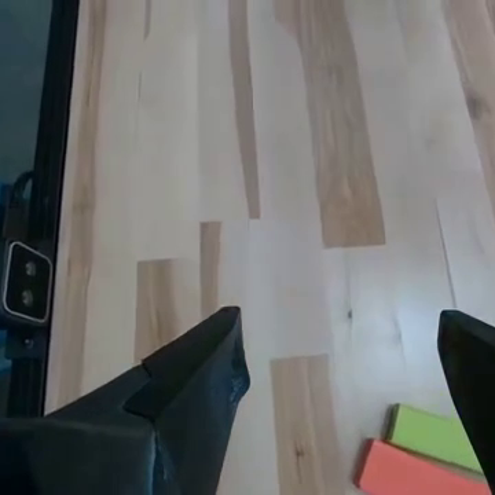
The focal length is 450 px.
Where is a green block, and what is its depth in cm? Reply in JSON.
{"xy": [426, 433], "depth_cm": 27.2}
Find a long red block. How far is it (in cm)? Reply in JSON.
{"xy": [396, 473], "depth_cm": 26.1}
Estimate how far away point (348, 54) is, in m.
0.379
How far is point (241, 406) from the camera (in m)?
0.281
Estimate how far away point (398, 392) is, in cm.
29.1
